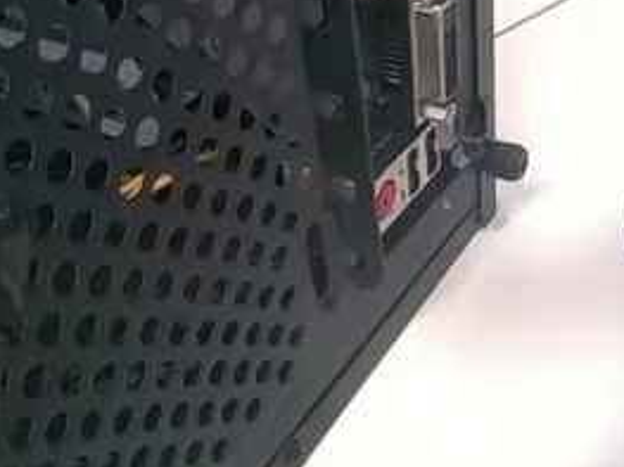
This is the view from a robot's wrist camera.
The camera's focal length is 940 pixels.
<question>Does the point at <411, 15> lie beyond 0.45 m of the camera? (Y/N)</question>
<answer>N</answer>
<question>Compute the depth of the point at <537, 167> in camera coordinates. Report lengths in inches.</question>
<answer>10.8 in</answer>
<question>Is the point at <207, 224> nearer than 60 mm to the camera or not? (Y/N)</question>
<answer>N</answer>
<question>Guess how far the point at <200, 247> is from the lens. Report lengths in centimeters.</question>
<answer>15.9 cm</answer>
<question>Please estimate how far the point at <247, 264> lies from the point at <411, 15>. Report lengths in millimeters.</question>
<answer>66 mm</answer>
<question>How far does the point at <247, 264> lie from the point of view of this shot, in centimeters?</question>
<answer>17.0 cm</answer>
